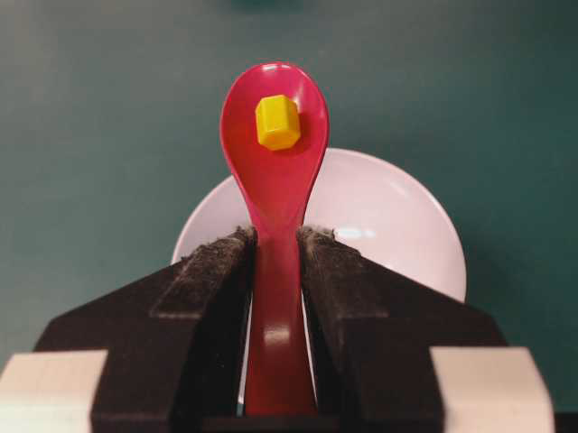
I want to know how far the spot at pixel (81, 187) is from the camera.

0.434 metres

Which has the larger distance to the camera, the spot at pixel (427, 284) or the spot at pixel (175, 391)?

the spot at pixel (427, 284)

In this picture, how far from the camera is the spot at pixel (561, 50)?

0.451 metres

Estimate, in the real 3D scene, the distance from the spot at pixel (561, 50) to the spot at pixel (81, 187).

0.379 metres

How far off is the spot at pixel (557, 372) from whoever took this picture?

0.330 metres

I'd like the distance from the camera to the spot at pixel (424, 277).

0.326 metres

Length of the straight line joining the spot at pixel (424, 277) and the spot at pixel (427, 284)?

0.005 metres

